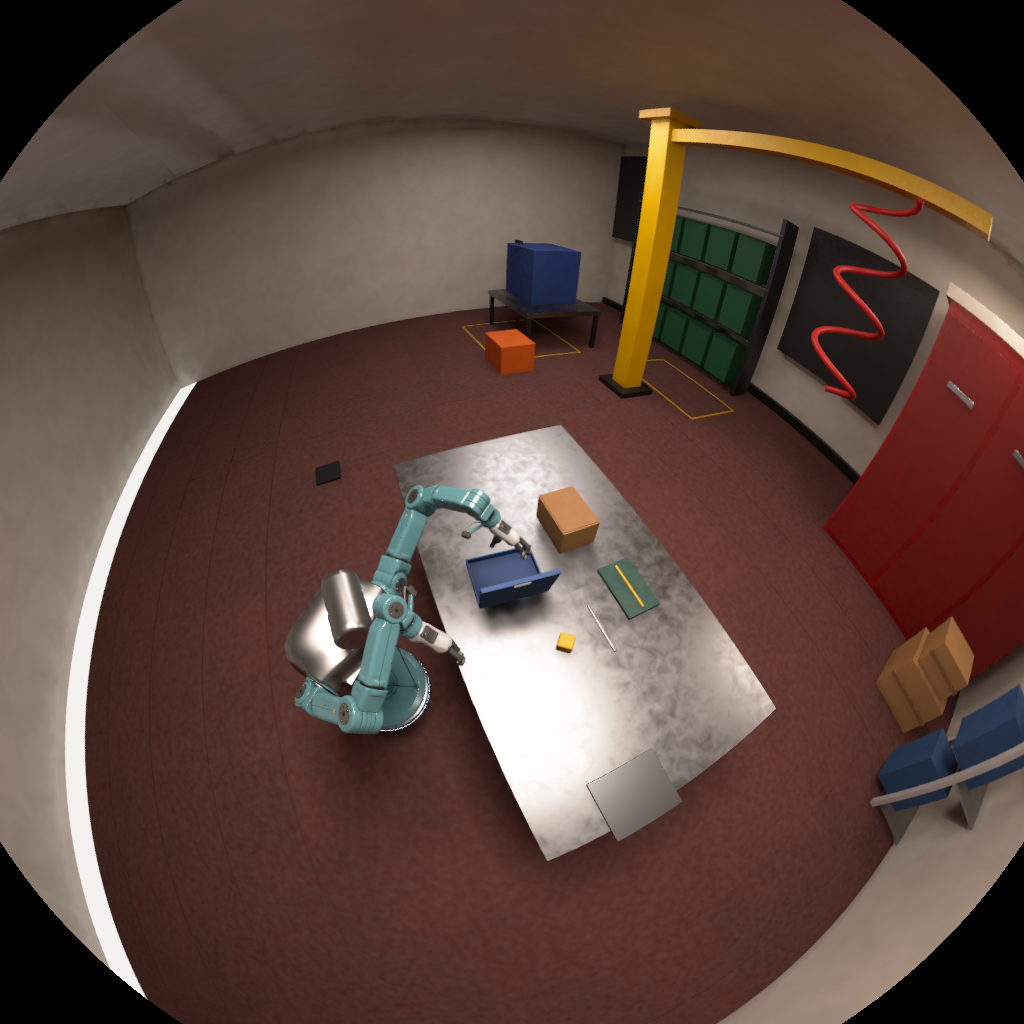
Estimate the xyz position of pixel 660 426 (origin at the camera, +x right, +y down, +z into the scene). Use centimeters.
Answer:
(163.6, -94.2, 374.6)

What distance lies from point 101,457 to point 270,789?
4.448 m

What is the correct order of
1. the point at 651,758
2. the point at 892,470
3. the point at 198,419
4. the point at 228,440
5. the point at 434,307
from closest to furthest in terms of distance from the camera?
the point at 651,758, the point at 892,470, the point at 228,440, the point at 198,419, the point at 434,307

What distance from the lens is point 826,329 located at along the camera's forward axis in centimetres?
167.9

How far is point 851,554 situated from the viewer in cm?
247.5

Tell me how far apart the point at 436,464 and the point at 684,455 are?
2630 mm

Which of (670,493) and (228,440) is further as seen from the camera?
(228,440)

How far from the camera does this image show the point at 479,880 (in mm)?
1158

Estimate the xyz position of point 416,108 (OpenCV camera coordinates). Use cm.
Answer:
(-133.7, -564.9, 274.3)

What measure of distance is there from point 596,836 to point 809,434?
5362 mm

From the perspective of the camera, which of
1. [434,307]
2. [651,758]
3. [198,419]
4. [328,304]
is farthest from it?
[434,307]

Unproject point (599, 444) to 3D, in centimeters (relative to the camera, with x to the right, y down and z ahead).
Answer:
(84.8, -65.4, 345.0)

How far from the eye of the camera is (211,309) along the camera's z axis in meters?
4.065

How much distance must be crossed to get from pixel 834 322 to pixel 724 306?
5.344 ft

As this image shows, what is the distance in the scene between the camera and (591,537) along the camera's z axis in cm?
158.9

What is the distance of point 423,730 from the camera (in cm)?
171.9

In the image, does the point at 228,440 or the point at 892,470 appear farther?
the point at 228,440

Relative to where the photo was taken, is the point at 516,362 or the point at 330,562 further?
the point at 516,362

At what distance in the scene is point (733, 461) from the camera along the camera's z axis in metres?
3.417

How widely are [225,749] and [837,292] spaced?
715.0 cm

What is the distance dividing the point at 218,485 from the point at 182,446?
1519mm

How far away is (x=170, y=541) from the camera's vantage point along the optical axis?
2416 millimetres

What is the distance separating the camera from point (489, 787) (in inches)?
60.03
